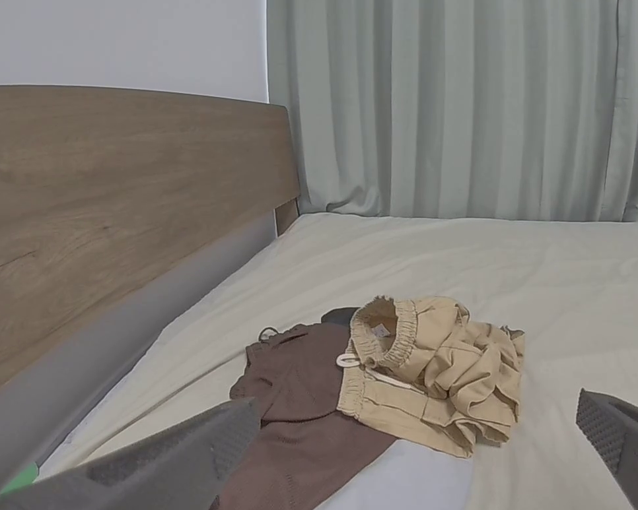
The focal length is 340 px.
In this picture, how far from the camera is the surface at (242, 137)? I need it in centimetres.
107.1 centimetres, roughly.
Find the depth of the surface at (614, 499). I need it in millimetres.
I'd say 244 millimetres.
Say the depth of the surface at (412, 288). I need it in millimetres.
Around 795 millimetres.
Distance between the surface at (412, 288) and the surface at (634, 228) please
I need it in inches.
Close to 43.2 inches.
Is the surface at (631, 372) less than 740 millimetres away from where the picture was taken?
Yep
